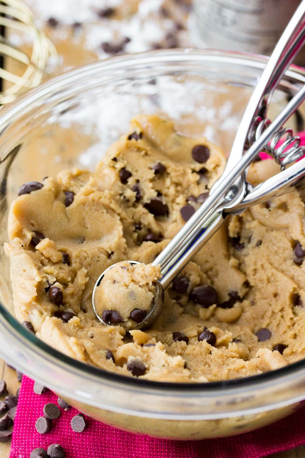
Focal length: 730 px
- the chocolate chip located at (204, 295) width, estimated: 1.0 cm.
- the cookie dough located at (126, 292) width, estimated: 3.4 cm.
